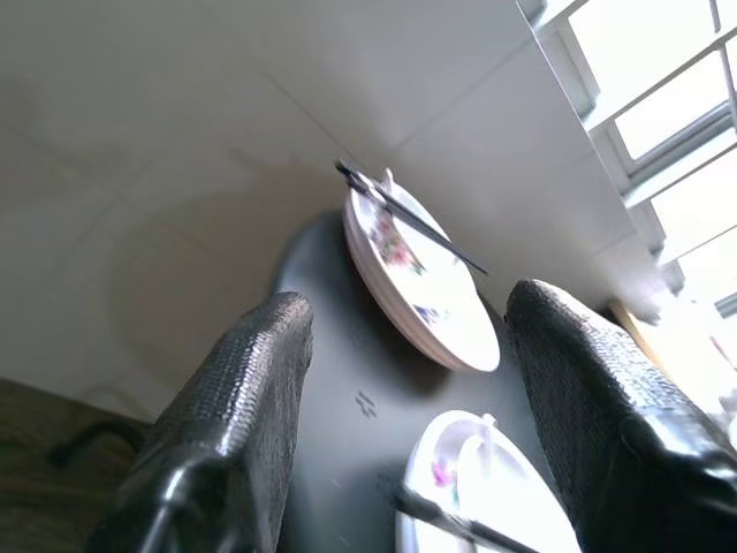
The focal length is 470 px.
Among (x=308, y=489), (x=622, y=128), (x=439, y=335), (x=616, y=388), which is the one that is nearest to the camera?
(x=616, y=388)

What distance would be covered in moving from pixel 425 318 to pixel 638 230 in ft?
1.792

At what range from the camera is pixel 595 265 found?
80.0 centimetres

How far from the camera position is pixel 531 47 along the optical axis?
51.3cm

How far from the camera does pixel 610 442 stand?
0.061 meters

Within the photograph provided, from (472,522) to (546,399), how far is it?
0.670ft

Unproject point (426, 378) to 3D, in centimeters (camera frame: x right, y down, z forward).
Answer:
(4.7, 8.7, 37.7)

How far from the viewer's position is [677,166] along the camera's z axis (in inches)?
29.68

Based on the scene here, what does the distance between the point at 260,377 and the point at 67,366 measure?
3.083 feet

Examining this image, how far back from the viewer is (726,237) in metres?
0.880

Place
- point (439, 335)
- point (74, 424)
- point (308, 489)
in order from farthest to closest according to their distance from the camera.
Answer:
point (74, 424) → point (439, 335) → point (308, 489)

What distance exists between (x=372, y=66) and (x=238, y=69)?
14.0cm

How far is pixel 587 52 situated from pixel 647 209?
0.296 metres

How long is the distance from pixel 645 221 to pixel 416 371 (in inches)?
23.87

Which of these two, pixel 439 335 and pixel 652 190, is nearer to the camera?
pixel 439 335

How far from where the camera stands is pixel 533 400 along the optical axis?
0.293 feet

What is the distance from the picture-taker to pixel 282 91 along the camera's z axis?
504 millimetres

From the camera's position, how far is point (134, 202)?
57.3 cm

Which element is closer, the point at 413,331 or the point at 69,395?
the point at 413,331

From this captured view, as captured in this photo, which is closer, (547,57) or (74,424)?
(547,57)

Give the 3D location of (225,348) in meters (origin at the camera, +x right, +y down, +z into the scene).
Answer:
(-0.022, 0.012, 0.071)

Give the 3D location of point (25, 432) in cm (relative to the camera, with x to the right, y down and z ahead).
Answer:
(-59.2, 28.0, 80.6)

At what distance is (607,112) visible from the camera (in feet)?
2.085
